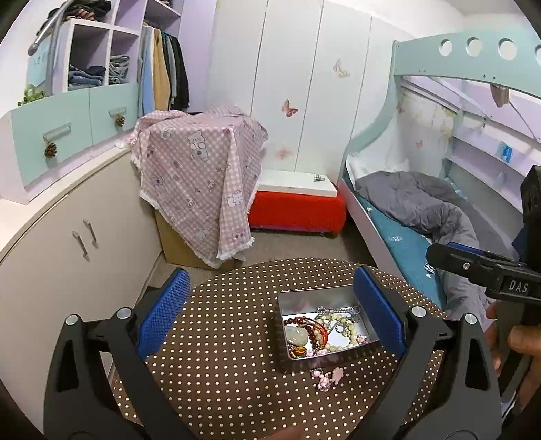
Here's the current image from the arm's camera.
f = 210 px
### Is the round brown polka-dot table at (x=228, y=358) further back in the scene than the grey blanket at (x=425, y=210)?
No

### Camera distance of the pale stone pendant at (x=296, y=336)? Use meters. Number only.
0.255

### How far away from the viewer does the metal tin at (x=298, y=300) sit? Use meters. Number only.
0.267

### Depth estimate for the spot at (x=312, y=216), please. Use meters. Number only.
1.466

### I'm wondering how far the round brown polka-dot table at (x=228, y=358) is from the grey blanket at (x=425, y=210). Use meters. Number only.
1.194

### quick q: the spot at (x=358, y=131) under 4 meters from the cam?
Yes

